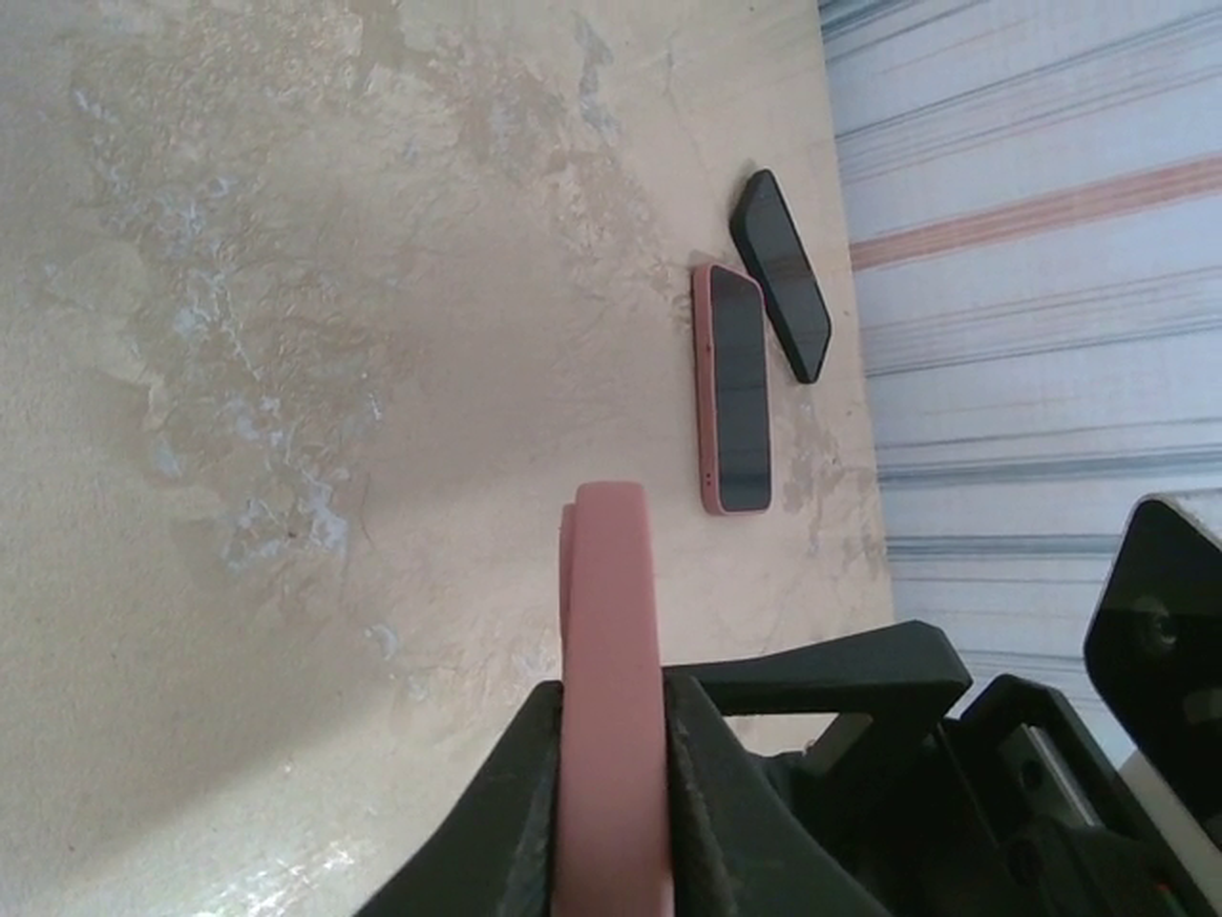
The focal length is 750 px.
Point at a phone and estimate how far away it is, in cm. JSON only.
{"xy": [728, 304], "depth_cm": 44.7}
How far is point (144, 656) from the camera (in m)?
0.19
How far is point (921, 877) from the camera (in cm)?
15.1
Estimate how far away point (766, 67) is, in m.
0.55
